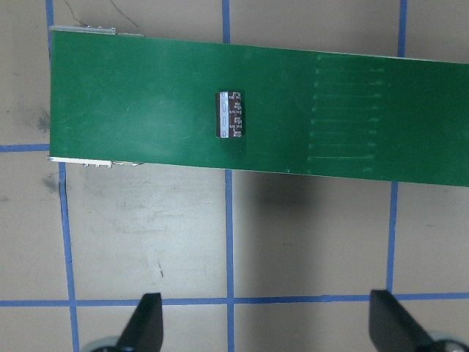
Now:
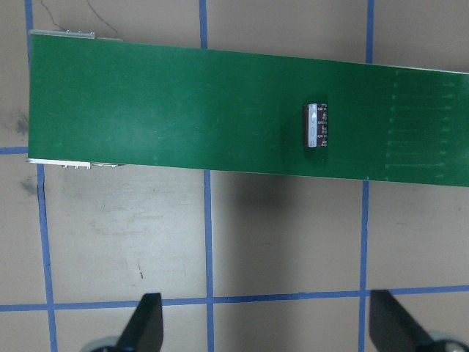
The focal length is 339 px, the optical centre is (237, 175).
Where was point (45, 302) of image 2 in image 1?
[67, 298]
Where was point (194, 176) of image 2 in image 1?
[216, 174]
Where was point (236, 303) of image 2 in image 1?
[256, 304]
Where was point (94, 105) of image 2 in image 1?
[115, 102]
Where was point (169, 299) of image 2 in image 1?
[188, 298]
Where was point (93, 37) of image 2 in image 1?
[113, 32]
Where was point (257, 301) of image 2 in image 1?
[278, 302]
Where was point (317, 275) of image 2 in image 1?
[341, 277]
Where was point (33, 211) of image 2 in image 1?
[55, 208]
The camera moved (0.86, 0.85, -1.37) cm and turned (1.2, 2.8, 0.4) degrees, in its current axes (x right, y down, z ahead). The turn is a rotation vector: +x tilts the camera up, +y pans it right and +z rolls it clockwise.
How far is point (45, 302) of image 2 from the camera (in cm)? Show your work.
Same point in image 1: (67, 298)
Lens distortion: small
Without the rotation = (67, 298) rotated by (-1.2, -2.8, -0.4) degrees = (45, 311)
Shift in y = 311 - 302 = 9 px, too small to triangulate
Depth ~ 51.3 cm
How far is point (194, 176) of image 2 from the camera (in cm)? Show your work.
Same point in image 1: (216, 174)
Lens distortion: small
Without the rotation = (216, 174) rotated by (-1.2, -2.8, -0.4) degrees = (199, 181)
Shift in x = 199 - 194 = 5 px, too small to triangulate
Depth ~ 50.8 cm
